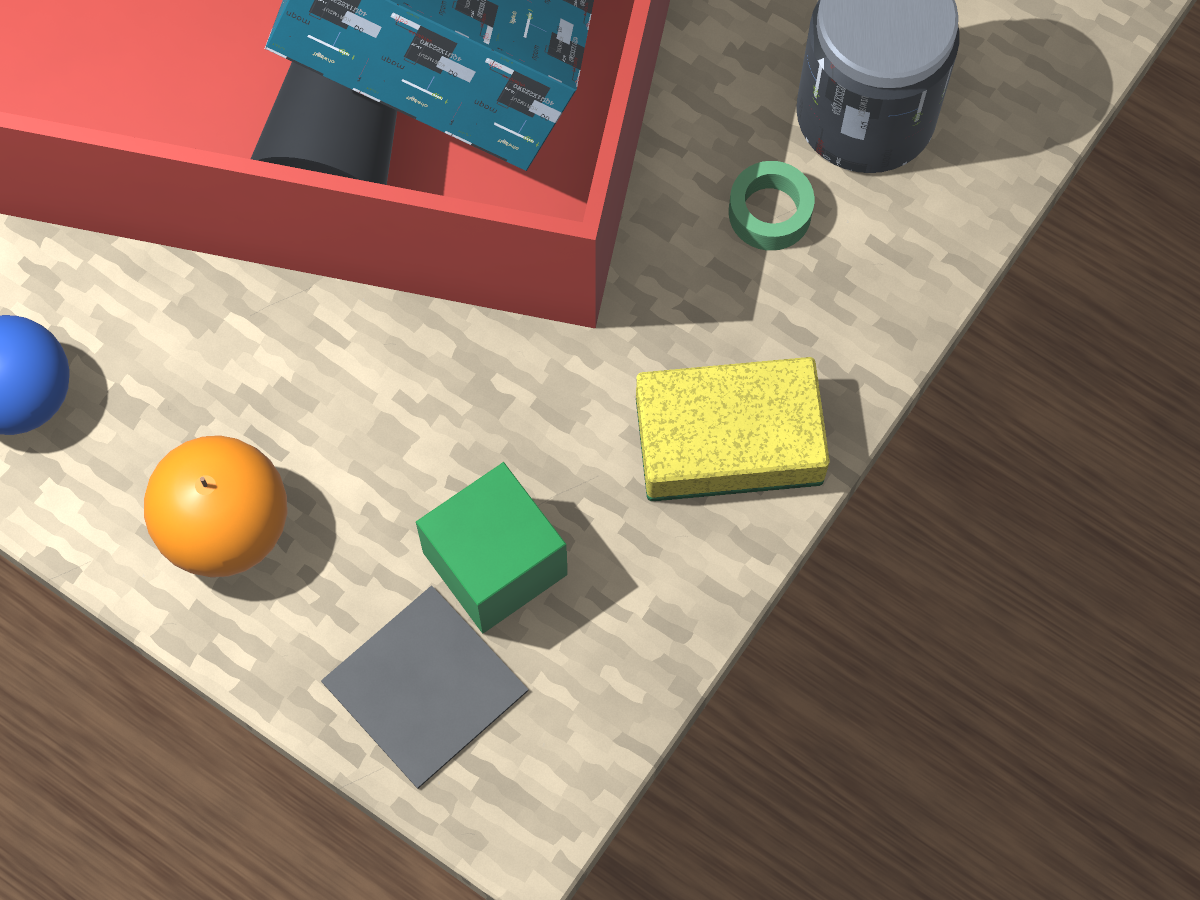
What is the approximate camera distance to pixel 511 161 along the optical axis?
1.254m

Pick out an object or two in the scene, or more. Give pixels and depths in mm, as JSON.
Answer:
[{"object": "sponge", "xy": [731, 429], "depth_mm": 1263}, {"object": "block", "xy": [493, 547], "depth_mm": 1217}]

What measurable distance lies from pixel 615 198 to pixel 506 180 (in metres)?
0.095

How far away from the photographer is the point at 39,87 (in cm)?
137.2

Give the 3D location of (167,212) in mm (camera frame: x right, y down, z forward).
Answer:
(-244, -134, 1294)

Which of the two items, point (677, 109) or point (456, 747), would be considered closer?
point (456, 747)

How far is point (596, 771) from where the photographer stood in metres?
1.234

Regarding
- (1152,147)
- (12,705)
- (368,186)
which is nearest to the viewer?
(368,186)

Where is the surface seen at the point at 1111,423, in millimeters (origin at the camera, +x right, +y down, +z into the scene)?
(488, -25, 2186)

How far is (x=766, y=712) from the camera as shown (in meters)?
2.089

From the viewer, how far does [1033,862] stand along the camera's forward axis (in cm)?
204.3

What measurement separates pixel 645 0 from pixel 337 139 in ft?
0.615

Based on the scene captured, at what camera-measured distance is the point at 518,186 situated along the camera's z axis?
4.429 ft

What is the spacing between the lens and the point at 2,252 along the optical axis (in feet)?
4.391

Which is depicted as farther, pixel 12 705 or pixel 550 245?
pixel 12 705

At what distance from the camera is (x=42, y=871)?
6.690ft

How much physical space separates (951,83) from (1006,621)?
84.9 centimetres

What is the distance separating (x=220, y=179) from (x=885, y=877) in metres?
1.064
